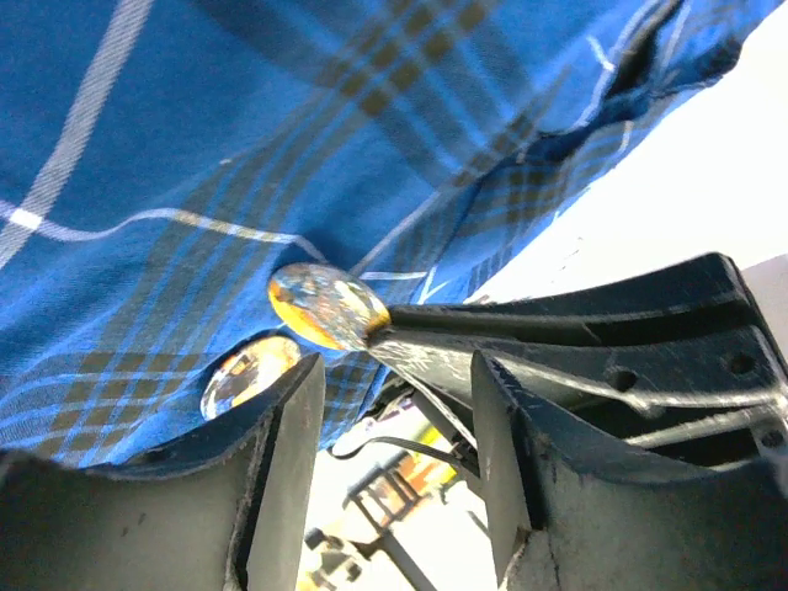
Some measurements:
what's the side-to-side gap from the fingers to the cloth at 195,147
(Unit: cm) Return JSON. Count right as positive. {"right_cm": -3.7}
